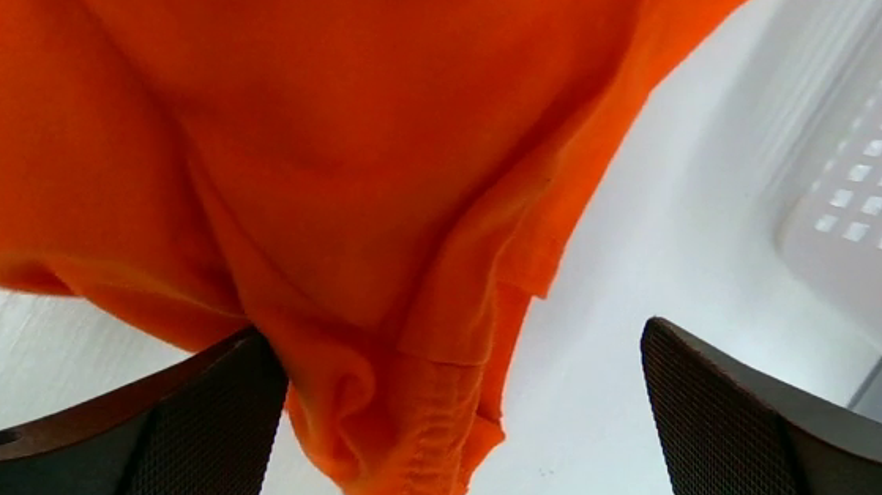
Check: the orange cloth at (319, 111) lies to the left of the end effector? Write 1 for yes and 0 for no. 1
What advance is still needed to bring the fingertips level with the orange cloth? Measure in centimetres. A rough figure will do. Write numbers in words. Three centimetres
